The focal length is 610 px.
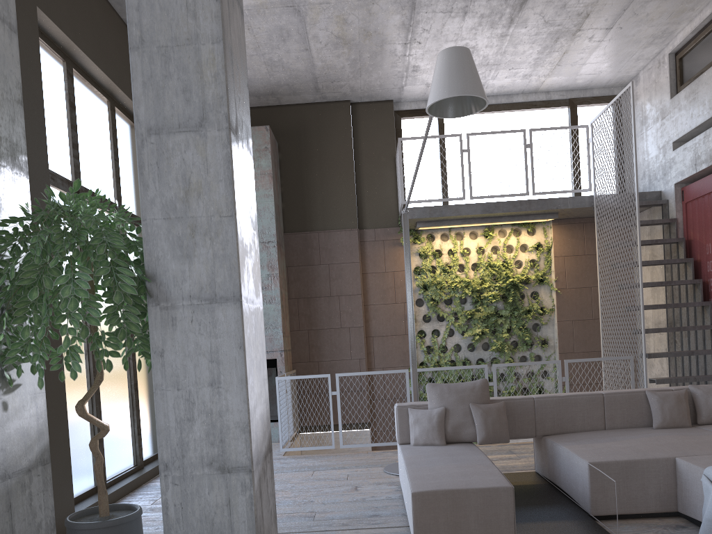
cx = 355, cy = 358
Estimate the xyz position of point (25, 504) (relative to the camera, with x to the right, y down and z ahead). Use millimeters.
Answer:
(-1565, 689, 2886)

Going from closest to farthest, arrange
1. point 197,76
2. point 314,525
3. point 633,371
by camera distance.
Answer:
point 197,76, point 314,525, point 633,371

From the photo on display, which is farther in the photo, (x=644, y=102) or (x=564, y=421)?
(x=644, y=102)

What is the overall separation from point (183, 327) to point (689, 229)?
779cm

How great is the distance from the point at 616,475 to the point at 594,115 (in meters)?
7.30

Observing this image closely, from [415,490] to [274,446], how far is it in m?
4.83

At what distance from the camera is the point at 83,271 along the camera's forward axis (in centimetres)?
250

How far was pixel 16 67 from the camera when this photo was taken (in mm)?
3035

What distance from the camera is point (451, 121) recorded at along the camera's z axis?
9666mm

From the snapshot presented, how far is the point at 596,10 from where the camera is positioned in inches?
284

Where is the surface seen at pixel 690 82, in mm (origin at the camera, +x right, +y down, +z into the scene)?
(4298, -3549, 7827)

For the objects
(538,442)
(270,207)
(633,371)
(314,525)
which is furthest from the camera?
(270,207)

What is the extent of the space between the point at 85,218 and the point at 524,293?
8065 millimetres

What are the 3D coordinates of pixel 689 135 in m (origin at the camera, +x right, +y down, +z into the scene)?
(4.36, -2.92, 7.97)

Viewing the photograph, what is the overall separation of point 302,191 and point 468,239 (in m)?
2.73

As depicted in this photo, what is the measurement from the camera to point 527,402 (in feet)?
18.0

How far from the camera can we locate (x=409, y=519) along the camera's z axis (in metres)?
4.23

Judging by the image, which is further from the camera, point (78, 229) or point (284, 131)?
point (284, 131)

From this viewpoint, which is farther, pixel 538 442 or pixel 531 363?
pixel 531 363

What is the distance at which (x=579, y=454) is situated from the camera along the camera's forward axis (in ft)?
15.1

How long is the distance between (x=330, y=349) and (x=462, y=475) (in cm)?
559

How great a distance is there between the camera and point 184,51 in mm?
2555

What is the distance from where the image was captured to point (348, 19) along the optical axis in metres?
7.08
